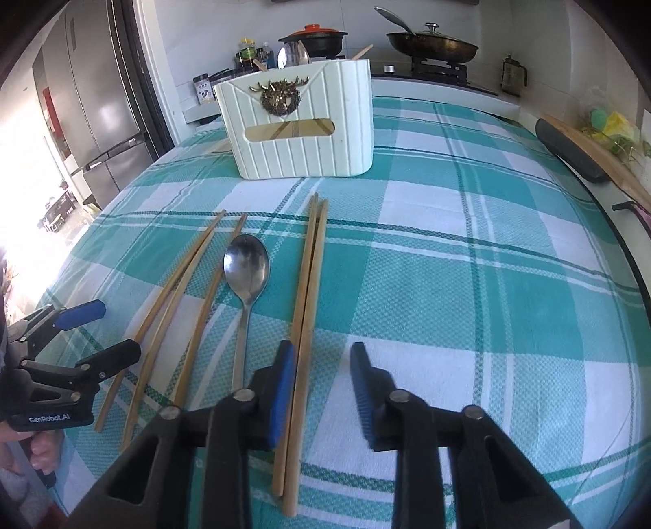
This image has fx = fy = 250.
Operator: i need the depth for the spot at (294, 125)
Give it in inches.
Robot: 8.2 inches.
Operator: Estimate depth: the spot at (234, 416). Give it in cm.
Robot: 6.4 centimeters.
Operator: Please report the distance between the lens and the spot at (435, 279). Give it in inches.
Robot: 6.1 inches.
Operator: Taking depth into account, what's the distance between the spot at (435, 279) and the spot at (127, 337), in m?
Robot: 0.238 meters.
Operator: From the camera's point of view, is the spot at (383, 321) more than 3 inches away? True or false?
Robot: True.
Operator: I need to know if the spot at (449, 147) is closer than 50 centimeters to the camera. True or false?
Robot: True.
